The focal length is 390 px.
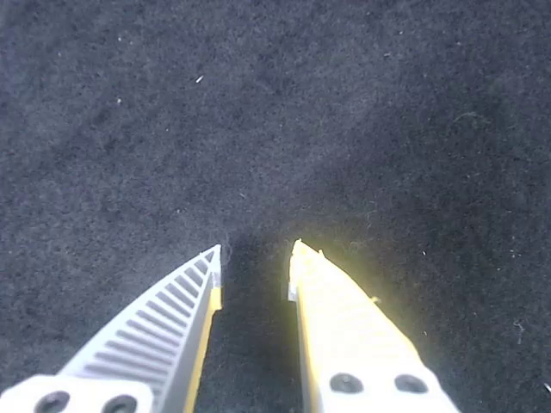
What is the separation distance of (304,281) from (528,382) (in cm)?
10.6

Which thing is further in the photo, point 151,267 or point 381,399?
point 151,267

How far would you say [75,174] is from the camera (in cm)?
12.8

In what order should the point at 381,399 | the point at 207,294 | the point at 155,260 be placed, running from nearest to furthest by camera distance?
1. the point at 381,399
2. the point at 207,294
3. the point at 155,260

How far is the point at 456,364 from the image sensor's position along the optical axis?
142 millimetres

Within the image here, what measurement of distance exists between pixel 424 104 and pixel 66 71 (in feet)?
0.384

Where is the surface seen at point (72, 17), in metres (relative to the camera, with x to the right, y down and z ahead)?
(-0.061, -0.058, 0.124)

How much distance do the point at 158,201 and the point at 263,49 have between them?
60 millimetres

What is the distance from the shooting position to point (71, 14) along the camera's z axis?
0.408 feet

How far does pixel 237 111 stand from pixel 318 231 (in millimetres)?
48

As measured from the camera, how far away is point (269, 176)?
0.130 meters

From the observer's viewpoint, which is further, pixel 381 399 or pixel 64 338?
pixel 64 338

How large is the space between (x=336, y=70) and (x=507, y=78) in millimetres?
59

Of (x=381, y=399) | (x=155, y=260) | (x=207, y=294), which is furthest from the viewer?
(x=155, y=260)

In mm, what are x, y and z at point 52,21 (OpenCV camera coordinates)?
(-68, -57, 124)

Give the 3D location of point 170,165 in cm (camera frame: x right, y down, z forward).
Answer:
(-3.1, -1.2, 12.8)

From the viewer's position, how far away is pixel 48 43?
0.409 ft

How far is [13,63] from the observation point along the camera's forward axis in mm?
125

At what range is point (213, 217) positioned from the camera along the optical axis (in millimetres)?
130

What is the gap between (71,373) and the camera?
76 mm

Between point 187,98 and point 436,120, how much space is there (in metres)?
0.083

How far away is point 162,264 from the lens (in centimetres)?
13.0

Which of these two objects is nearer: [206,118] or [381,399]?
[381,399]
